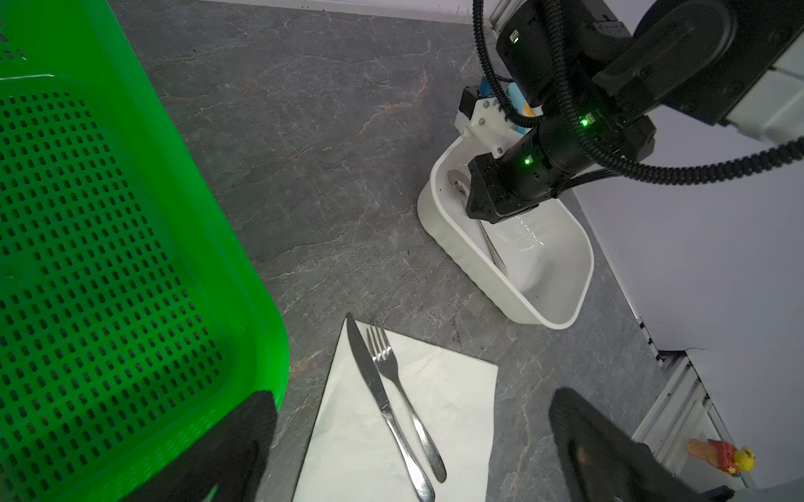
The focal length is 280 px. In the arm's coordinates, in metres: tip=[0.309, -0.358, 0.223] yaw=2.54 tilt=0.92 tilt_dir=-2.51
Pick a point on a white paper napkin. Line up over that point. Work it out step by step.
White paper napkin: pixel (353, 467)
Where the gripper would land: (316, 383)
Offset right in the picture ~ 0.041 m
Offset up in the picture ~ -0.068 m
Picture right, in the arm's axes = (cos(yaw), sin(yaw)) = (cos(2.54), sin(2.54)) = (-0.824, 0.566)
Picture up, in the arm's axes = (-sin(yaw), cos(yaw)) = (-0.566, -0.824)
Move = offset right * picture right + offset up * picture up = 0.041 * (-0.824, 0.566) + (-0.068) * (-0.566, -0.824) = (0.005, 0.079) m
New position = tip + move = (0.309, -0.358) + (0.005, 0.079) = (0.314, -0.279) m
Length of the move = sqrt(0.005**2 + 0.079**2) = 0.079 m
Lined up already (within 0.02 m)? 0.079 >= 0.02, so no
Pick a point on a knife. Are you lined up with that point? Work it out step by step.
Knife: pixel (361, 354)
Where the gripper would land: (316, 383)
Offset right in the picture ~ 0.042 m
Offset up in the picture ~ 0.025 m
Picture right, in the arm's axes = (cos(yaw), sin(yaw)) = (cos(2.54), sin(2.54)) = (-0.824, 0.566)
Picture up, in the arm's axes = (-sin(yaw), cos(yaw)) = (-0.566, -0.824)
Move = offset right * picture right + offset up * picture up = 0.042 * (-0.824, 0.566) + 0.025 * (-0.566, -0.824) = (-0.049, 0.003) m
New position = tip + move = (0.309, -0.358) + (-0.049, 0.003) = (0.260, -0.355) m
Length of the move = sqrt((-0.049)**2 + 0.003**2) = 0.049 m
Lined up (within 0.02 m)? 0.049 >= 0.02, so no
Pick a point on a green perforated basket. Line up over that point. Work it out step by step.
Green perforated basket: pixel (143, 337)
Where the gripper would land: (316, 383)
Offset right in the picture ~ -0.137 m
Offset up in the picture ~ 0.034 m
Picture right, in the arm's axes = (cos(yaw), sin(yaw)) = (cos(2.54), sin(2.54)) = (-0.824, 0.566)
Picture up, in the arm's axes = (-sin(yaw), cos(yaw)) = (-0.566, -0.824)
Move = offset right * picture right + offset up * picture up = -0.137 * (-0.824, 0.566) + 0.034 * (-0.566, -0.824) = (0.094, -0.106) m
New position = tip + move = (0.309, -0.358) + (0.094, -0.106) = (0.403, -0.464) m
Length of the move = sqrt(0.094**2 + (-0.106)**2) = 0.142 m
Lined up already (within 0.02 m)? 0.142 >= 0.02, so no
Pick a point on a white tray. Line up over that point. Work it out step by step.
White tray: pixel (542, 244)
Where the gripper would land: (316, 383)
Offset right in the picture ~ 0.313 m
Offset up in the picture ~ 0.175 m
Picture right, in the arm's axes = (cos(yaw), sin(yaw)) = (cos(2.54), sin(2.54)) = (-0.824, 0.566)
Picture up, in the arm's axes = (-sin(yaw), cos(yaw)) = (-0.566, -0.824)
Move = offset right * picture right + offset up * picture up = 0.313 * (-0.824, 0.566) + 0.175 * (-0.566, -0.824) = (-0.357, 0.033) m
New position = tip + move = (0.309, -0.358) + (-0.357, 0.033) = (-0.048, -0.325) m
Length of the move = sqrt((-0.357)**2 + 0.033**2) = 0.359 m
Lined up already (within 0.02 m)? 0.359 >= 0.02, so no
